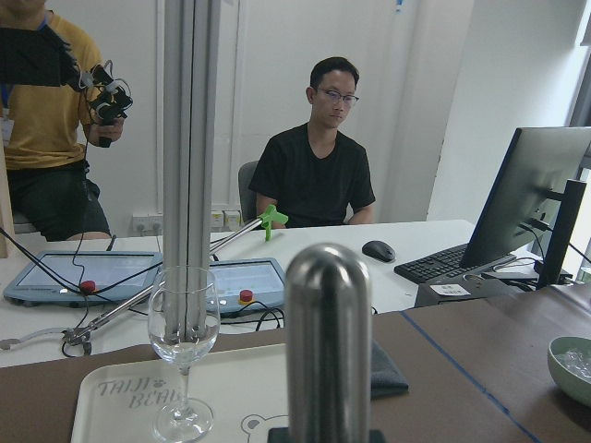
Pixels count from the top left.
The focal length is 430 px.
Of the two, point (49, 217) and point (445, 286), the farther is point (49, 217).
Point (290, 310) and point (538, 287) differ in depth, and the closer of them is point (290, 310).
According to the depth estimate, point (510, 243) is one hundred five centimetres from the camera.
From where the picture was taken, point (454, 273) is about one hundred twenty-one centimetres away.
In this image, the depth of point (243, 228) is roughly one hundred twenty-three centimetres.
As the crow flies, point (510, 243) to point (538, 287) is fourteen centimetres.
